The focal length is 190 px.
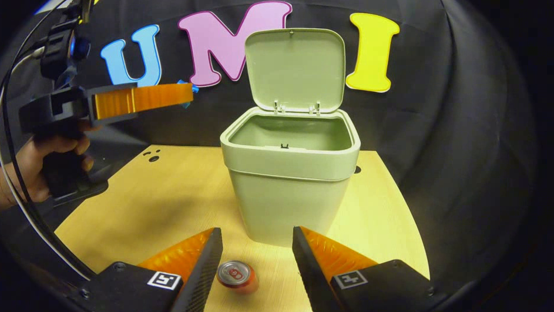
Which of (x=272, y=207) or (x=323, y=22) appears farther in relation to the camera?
(x=323, y=22)

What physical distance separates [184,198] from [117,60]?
0.652m

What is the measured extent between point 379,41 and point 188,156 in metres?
0.845

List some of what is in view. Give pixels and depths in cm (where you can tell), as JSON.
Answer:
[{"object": "pop can", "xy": [237, 275]}, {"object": "desktop", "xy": [155, 210], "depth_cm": 44.6}]

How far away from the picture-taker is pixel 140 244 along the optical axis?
12.84 inches

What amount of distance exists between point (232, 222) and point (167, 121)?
1.804 feet

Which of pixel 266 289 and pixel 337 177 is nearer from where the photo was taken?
pixel 337 177

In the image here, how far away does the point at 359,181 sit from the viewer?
547 millimetres

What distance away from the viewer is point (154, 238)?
1.165ft

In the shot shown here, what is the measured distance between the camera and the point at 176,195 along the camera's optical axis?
1.673ft

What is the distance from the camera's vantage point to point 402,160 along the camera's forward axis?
2.238 ft

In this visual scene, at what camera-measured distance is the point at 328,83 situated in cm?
32.6

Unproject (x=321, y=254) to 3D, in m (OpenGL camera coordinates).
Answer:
(0.031, -0.071, -0.105)

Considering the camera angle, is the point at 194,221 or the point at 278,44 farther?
the point at 194,221

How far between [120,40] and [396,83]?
97.7 centimetres

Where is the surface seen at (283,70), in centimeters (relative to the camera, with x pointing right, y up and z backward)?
(1.6, 18.5, -32.8)

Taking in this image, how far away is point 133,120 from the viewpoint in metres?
0.671

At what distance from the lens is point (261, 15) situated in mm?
376
